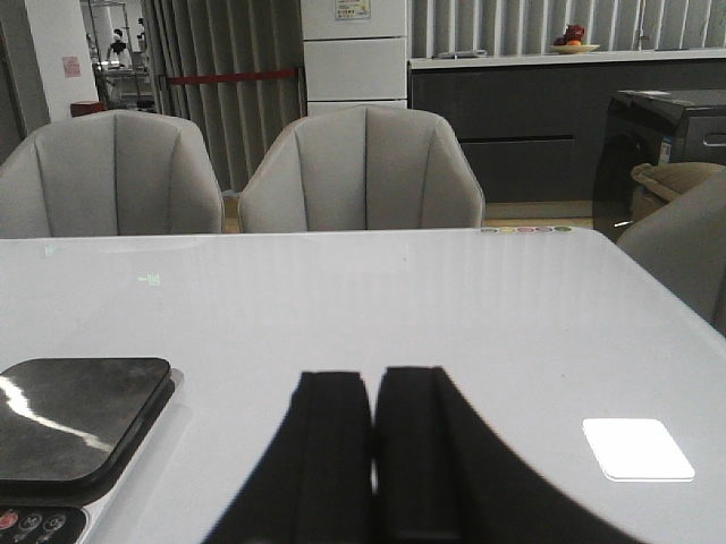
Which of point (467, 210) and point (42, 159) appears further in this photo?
point (42, 159)

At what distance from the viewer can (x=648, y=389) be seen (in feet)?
1.53

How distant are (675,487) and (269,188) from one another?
34.73 inches

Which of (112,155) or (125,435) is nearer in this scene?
(125,435)

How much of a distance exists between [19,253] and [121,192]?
36.2cm

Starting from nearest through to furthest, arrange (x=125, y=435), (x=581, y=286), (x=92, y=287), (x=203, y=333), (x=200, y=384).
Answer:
(x=125, y=435), (x=200, y=384), (x=203, y=333), (x=581, y=286), (x=92, y=287)

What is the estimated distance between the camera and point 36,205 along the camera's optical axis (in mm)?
1131

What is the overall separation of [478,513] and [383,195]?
1082 mm

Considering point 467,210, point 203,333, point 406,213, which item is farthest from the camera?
point 406,213

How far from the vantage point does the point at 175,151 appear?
113.1 centimetres

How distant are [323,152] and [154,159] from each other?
1.136 ft

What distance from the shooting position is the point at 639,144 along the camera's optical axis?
5.920ft

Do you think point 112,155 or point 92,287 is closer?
point 92,287

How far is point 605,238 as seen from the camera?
80.4 cm

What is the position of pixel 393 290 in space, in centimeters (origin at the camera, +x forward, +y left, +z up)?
(66.6, -4.0, -3.8)

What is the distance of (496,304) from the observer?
0.62 meters

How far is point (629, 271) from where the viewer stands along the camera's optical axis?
693 millimetres

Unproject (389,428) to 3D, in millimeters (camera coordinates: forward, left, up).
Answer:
(107, -6, -33)

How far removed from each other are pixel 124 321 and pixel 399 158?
67.0cm

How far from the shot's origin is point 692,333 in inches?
21.52

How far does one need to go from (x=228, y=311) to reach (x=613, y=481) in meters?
0.42

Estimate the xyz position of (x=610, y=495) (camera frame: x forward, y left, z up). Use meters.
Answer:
(0.359, -0.160, -0.151)

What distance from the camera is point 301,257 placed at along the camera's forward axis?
78.1cm
